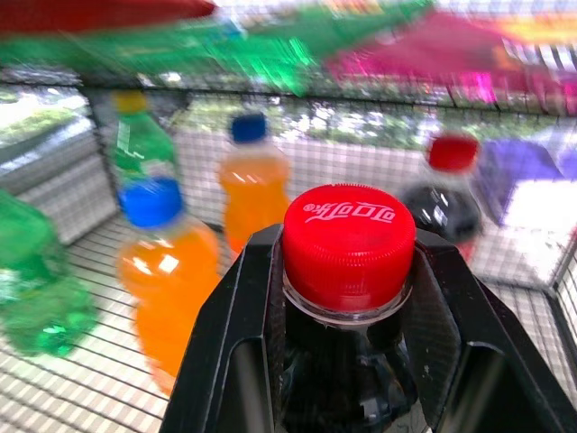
- How far back from the lens is pixel (278,179) in inches?
- 12.1 in
- Along the viewing direction, how far away is the red cap near (350,242) in inches?
- 2.8 in
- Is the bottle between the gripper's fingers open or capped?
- Capped
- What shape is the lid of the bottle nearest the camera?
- It is a short, round cylinder with a flat top.
- Judging from the image, how far is pixel (311,290) from pixel (435,241) in inches?
- 1.2 in
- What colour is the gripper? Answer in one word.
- Black
- Please give distance of pixel (278,179) from the red cap near (350,242). Answer in inches.
- 9.5 in
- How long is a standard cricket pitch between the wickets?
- A standard cricket pitch is about 20 metres (22 yards) long between the wickets.
